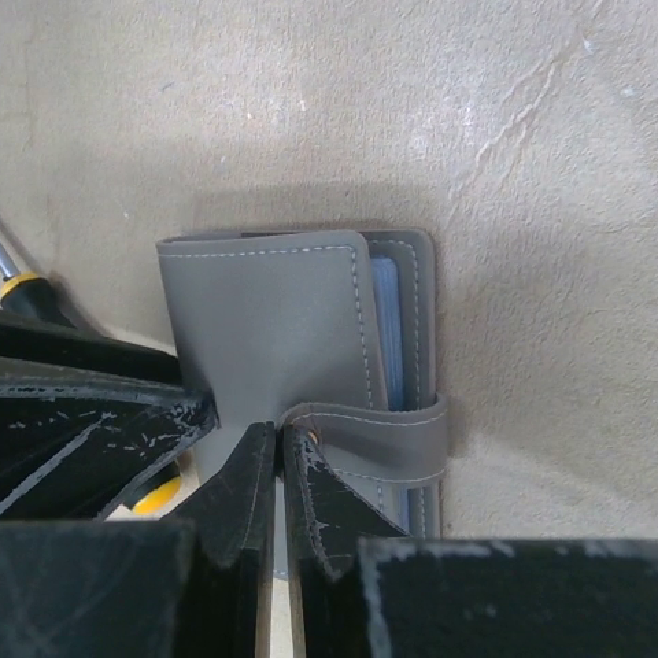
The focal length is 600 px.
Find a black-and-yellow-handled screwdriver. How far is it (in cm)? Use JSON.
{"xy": [29, 300], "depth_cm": 22.3}
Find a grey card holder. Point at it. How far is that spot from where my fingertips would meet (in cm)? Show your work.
Where the fingertips would meet: at (281, 442), depth ≈ 14.8 cm
Grey card holder: at (300, 307), depth ≈ 14.9 cm
Forward = object depth - fingertip depth = 14.9 - 14.8 = 0.1 cm
Right of the fingertips ≈ 0.5 cm
Down from the fingertips ≈ -3.3 cm
Total distance = √(forward² + right² + down²) = √(0.1² + 0.5² + (-3.3)²) = 3.3 cm
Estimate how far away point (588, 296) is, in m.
0.129
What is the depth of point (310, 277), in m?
0.145
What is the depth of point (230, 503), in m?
0.090
